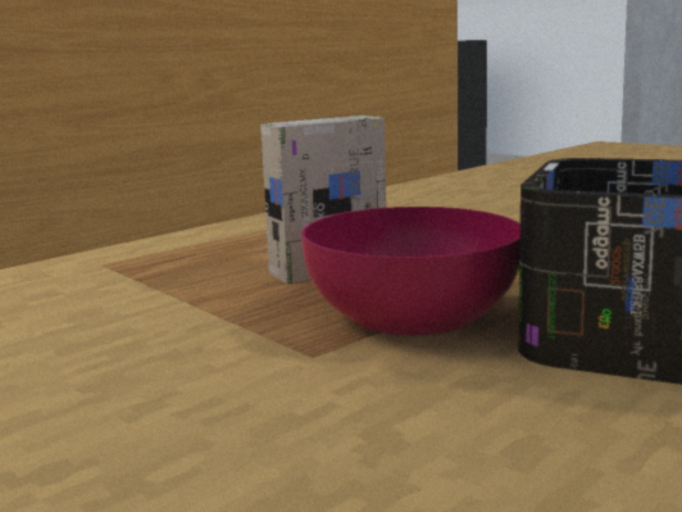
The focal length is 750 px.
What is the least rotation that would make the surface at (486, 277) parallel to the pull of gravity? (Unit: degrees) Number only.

10

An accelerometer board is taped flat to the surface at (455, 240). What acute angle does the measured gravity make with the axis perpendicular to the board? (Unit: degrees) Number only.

73

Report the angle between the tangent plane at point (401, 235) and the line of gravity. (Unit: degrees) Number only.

14

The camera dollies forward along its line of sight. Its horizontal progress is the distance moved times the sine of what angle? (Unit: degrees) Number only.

75

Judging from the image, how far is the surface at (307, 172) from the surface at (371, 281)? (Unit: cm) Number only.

15.6

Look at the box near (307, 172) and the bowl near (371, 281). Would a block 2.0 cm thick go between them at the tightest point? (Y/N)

Y

